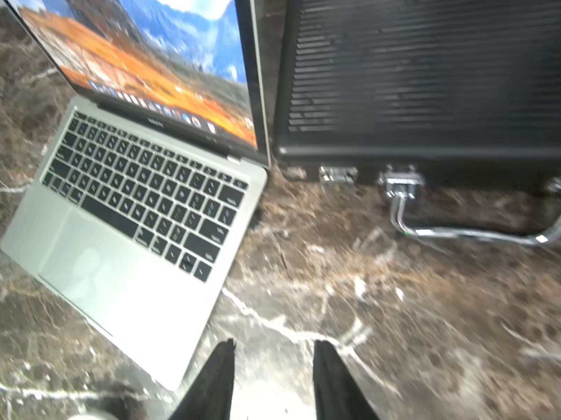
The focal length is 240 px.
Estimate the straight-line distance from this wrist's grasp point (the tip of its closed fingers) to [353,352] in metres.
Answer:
0.13

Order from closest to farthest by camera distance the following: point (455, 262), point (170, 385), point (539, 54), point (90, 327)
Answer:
1. point (539, 54)
2. point (455, 262)
3. point (170, 385)
4. point (90, 327)

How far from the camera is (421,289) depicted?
0.630 feet

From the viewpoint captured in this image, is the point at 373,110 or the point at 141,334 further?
the point at 141,334

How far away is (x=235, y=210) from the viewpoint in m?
0.23

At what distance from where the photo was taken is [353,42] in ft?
0.58

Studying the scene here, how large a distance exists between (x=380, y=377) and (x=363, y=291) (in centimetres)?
6.1

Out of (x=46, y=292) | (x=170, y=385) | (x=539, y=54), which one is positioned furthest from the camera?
(x=46, y=292)

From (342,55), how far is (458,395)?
0.25m

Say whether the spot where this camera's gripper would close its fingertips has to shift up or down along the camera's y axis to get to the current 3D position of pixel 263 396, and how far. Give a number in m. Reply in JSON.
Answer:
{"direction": "down", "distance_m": 0.098}

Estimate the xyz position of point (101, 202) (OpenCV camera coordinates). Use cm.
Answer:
(-21.2, -0.8, 26.9)

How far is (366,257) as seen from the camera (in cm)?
20.5

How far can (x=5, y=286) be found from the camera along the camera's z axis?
0.28 m

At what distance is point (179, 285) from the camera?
0.754ft

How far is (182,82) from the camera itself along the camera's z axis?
189 millimetres

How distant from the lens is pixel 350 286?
203 millimetres

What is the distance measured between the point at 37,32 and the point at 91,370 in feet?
1.09

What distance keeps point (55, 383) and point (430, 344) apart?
0.38m

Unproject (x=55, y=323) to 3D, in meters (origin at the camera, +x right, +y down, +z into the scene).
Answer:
(-0.261, 0.122, 0.257)

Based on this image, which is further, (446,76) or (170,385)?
(170,385)

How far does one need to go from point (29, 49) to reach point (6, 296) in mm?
356

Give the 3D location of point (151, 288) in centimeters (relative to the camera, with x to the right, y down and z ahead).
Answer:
(-13.4, 7.6, 23.5)

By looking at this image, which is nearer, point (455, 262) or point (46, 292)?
point (455, 262)

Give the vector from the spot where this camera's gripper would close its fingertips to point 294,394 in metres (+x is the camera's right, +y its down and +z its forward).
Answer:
(0.015, 0.092, 0.101)

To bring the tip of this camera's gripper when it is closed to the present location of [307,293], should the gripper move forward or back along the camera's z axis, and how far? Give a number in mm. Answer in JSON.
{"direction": "forward", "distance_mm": 115}

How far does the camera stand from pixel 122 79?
0.23 meters

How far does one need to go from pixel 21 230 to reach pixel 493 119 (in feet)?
1.60
